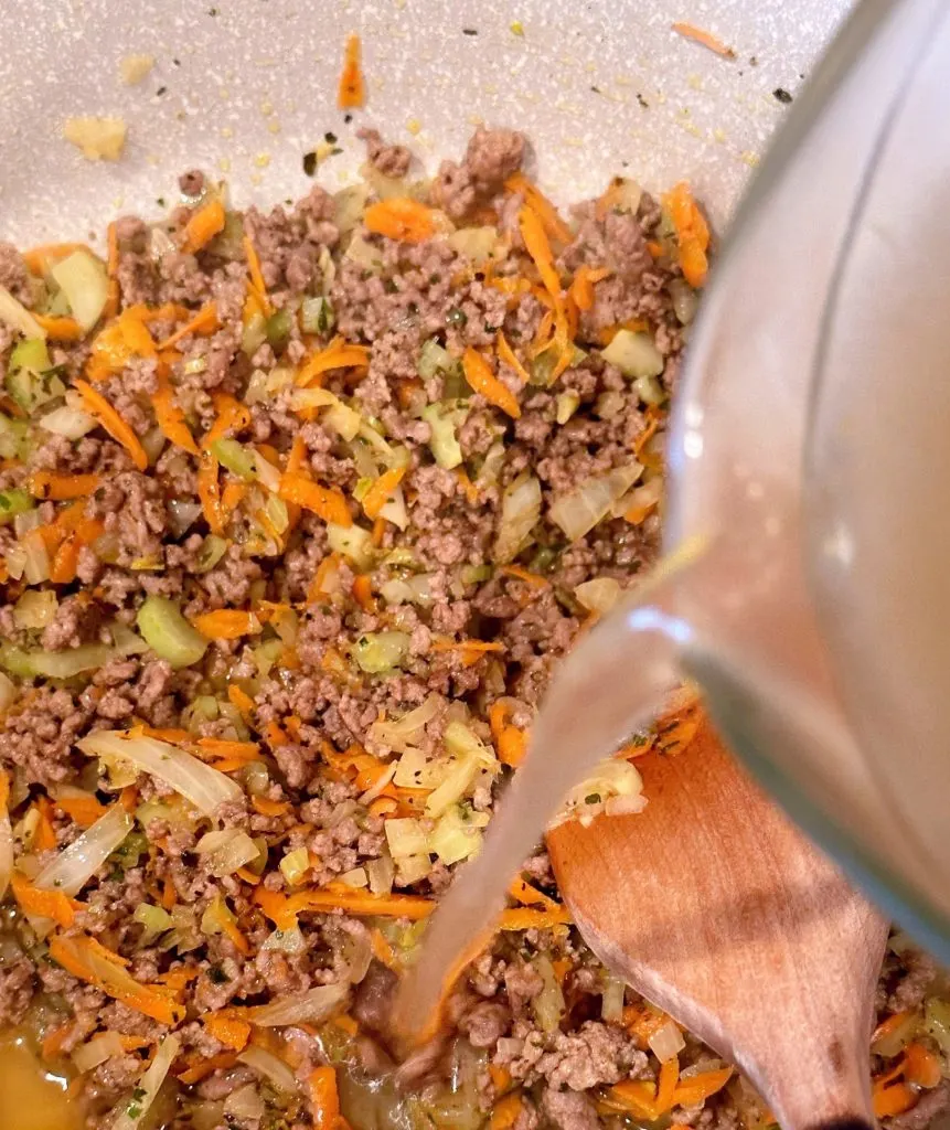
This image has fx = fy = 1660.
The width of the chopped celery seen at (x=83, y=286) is 0.010 m.
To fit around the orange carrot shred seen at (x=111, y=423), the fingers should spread 0.004 m.
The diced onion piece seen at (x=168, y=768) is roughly 0.007 m across.
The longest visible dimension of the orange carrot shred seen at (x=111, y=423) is 0.023 m.
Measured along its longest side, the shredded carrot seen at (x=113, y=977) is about 0.030 m.
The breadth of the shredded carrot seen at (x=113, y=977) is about 0.008 m.
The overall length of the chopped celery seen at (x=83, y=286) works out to 0.016 m.
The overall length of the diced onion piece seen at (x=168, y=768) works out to 0.032 m.
